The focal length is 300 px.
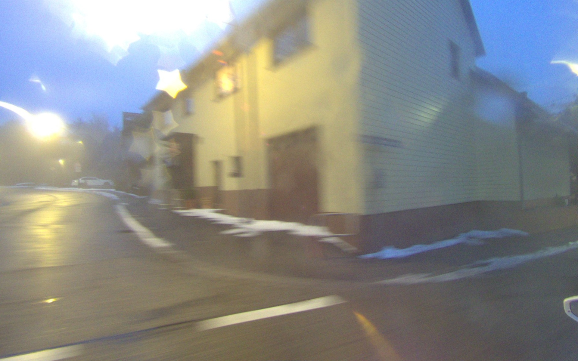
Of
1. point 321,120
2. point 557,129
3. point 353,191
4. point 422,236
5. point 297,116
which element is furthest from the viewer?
point 557,129

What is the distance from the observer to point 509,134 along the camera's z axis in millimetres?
10206

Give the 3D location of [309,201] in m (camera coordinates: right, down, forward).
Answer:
(0.49, 0.47, 7.76)

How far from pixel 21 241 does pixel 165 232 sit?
3.21 m

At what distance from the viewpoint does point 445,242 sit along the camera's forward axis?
8.04 meters

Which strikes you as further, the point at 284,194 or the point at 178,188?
the point at 178,188

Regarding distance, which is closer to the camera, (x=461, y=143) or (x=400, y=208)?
(x=400, y=208)

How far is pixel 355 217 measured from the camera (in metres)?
6.29

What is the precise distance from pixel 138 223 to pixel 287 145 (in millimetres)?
5303

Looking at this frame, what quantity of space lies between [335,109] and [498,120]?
289 inches

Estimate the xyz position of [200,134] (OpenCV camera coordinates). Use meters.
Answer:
(-3.79, -1.94, 12.41)

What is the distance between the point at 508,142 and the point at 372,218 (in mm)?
7066

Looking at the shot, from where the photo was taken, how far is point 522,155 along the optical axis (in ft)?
35.3

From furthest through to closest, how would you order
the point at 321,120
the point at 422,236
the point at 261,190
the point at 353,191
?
the point at 261,190 → the point at 422,236 → the point at 321,120 → the point at 353,191

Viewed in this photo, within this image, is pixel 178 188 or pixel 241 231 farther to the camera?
pixel 178 188

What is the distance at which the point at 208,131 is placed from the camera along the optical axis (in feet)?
39.0

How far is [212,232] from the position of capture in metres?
7.99

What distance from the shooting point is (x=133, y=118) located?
2385 cm

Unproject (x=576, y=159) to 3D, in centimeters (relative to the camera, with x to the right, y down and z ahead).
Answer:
(1556, -121, 1616)

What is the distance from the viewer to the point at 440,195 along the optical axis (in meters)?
8.95

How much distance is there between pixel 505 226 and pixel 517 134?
310cm

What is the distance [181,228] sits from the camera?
8.48 meters

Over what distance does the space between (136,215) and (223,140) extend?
4180 mm
